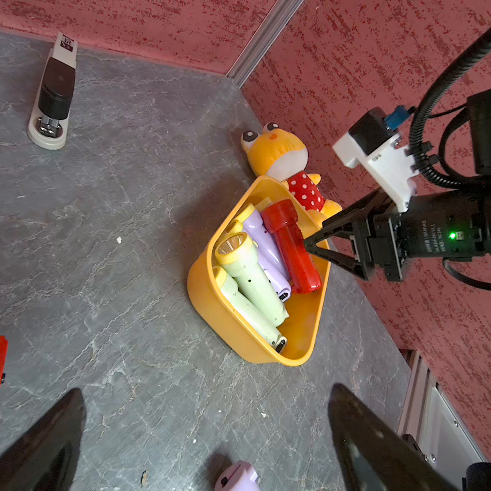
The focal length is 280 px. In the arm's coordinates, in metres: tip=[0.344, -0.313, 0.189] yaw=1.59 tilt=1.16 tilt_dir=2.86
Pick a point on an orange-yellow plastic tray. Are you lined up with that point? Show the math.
Orange-yellow plastic tray: at (214, 307)
Where the gripper would land if lowered vertically: (81, 426)
Gap right in the image ≈ 0.096 m
Gap up in the image ≈ 0.098 m
Image right, in the arm's axes = (cos(yaw), sin(yaw)) = (cos(1.59), sin(1.59)) = (-0.019, 1.000)
Image up, in the arm's axes = (-sin(yaw), cos(yaw)) = (-1.000, -0.019)
Move = gap right · image right + gap up · image up = 0.096 · (-0.019, 1.000) + 0.098 · (-1.000, -0.019) = (-0.100, 0.094) m
Goal = tip + move = (0.344, -0.313) + (-0.100, 0.094) = (0.244, -0.219) m
Distance to move = √((-0.100)² + 0.094²) = 0.137 m
Lined up (within 0.02 m)? 0.137 ≥ 0.02, so no
